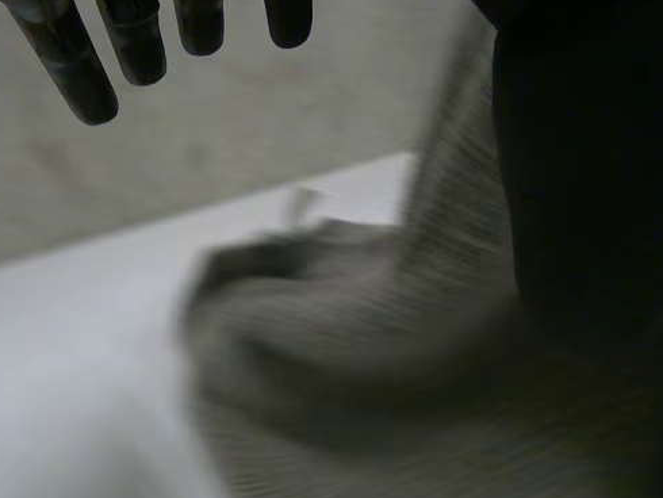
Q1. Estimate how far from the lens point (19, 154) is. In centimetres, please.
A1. About 55.7 centimetres.

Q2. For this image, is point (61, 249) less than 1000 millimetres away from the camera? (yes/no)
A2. Yes.

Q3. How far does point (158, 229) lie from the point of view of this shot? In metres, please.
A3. About 0.653 metres.

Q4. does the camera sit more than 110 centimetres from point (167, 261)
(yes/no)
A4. No.

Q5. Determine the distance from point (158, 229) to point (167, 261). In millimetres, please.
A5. About 106 millimetres.

